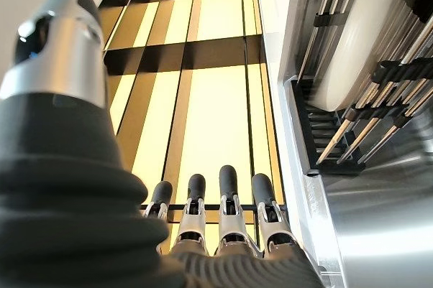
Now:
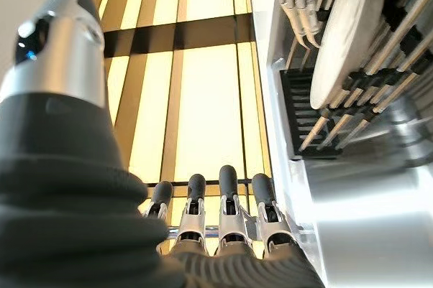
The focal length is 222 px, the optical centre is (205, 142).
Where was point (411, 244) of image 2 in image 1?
out of view
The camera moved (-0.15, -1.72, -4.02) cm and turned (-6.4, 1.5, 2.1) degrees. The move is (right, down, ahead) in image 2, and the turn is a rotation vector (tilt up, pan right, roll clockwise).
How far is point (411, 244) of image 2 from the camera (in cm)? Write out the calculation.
In image 1: out of view, so can't triangulate
Estimated depth ≈ 28.6 cm
